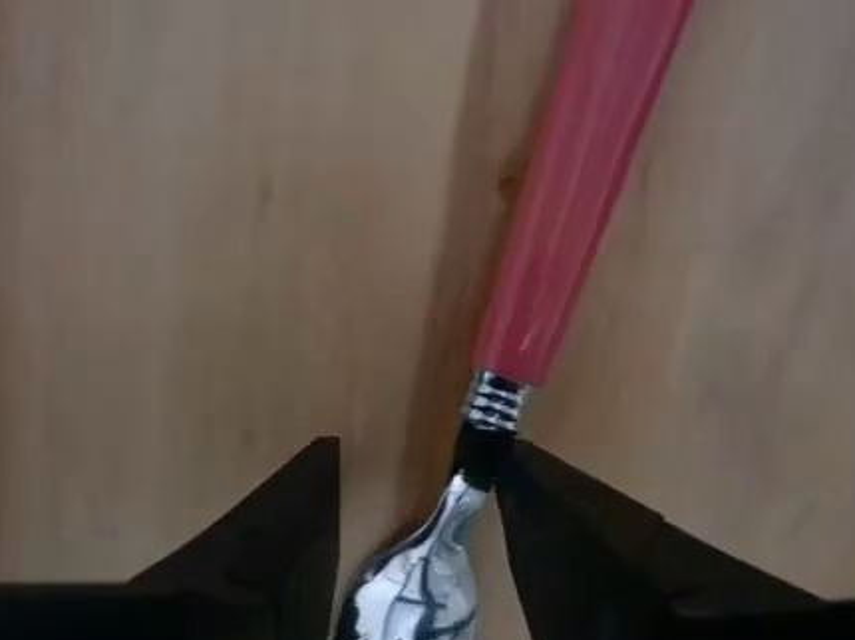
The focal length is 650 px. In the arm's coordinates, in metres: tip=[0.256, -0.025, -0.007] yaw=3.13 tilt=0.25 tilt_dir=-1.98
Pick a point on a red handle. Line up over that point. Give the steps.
Red handle: at (623, 32)
Spot straight below the gripper: (431, 467)
Gap right in the image ≈ 0.027 m
Gap up in the image ≈ 0.071 m
Image right, in the arm's axes = (cos(yaw), sin(yaw)) = (cos(3.13), sin(3.13)) = (-1.000, 0.012)
Image up, in the arm's axes = (-sin(yaw), cos(yaw)) = (-0.012, -1.000)
Move = gap right * image right + gap up * image up = 0.027 * (-1.000, 0.012) + 0.071 * (-0.012, -1.000) = (-0.028, -0.071) m
Target = tip + move = (0.256, -0.025) + (-0.028, -0.071) = (0.228, -0.096) m
Distance to move = sqrt((-0.028)^2 + (-0.071)^2) = 0.076 m
Already lined up (within 0.02 m)? 0.076 >= 0.02, so no
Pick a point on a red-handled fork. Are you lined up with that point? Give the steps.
Red-handled fork: at (406, 617)
Spot straight below the gripper: (431, 467)
Gap right in the image ≈ -0.005 m
Gap up in the image ≈ -0.026 m
Image right, in the arm's axes = (cos(yaw), sin(yaw)) = (cos(3.13), sin(3.13)) = (-1.000, 0.012)
Image up, in the arm's axes = (-sin(yaw), cos(yaw)) = (-0.012, -1.000)
Move = gap right * image right + gap up * image up = -0.005 * (-1.000, 0.012) + (-0.026) * (-0.012, -1.000) = (0.005, 0.026) m
Target = tip + move = (0.256, -0.025) + (0.005, 0.026) = (0.261, 0.001) m
Distance to move = sqrt(0.005^2 + 0.026^2) = 0.026 m
Lined up (within 0.02 m)? 0.026 >= 0.02, so no
